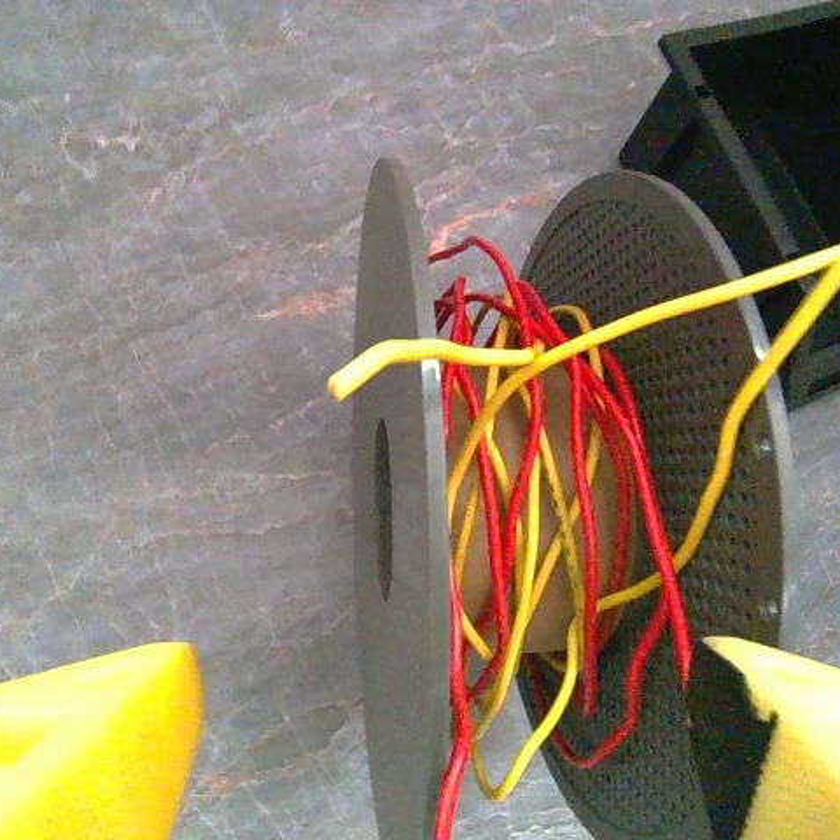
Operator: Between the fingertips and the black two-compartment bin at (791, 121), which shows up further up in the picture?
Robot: the black two-compartment bin at (791, 121)
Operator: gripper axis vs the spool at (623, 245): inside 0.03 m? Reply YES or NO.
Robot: NO
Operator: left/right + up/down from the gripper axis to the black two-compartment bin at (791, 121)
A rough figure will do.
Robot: 0.20 m to the right, then 0.06 m up
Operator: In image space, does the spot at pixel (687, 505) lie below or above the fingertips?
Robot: above
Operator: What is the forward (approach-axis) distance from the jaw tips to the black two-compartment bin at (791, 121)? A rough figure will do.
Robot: 0.36 m
